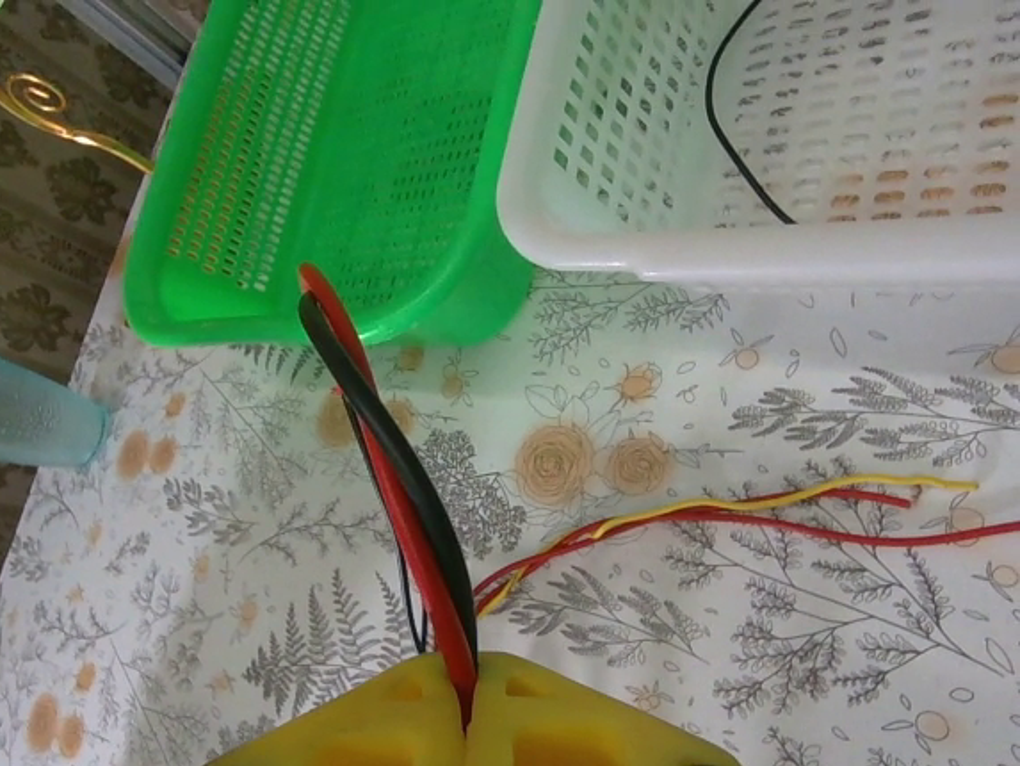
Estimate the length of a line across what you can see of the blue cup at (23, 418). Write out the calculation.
Actual size ≈ 6.8 cm
Opposite edges: (15, 461), (33, 372)
Size in pixels = √((33 − 15)² + (461 − 372)²) = 91 px
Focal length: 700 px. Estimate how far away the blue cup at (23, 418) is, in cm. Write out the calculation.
Distance from the camera = focal length × actual size ÷ size in pixels = 700 × 6.8 ÷ 91 = 52.3 cm
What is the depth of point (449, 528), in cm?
8.1
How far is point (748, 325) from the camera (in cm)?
29.9
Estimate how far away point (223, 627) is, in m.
0.424
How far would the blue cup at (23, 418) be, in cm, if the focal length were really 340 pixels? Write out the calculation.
Distance from the camera = focal length × actual size ÷ size in pixels = 340 × 6.8 ÷ 91 = 25.4 cm
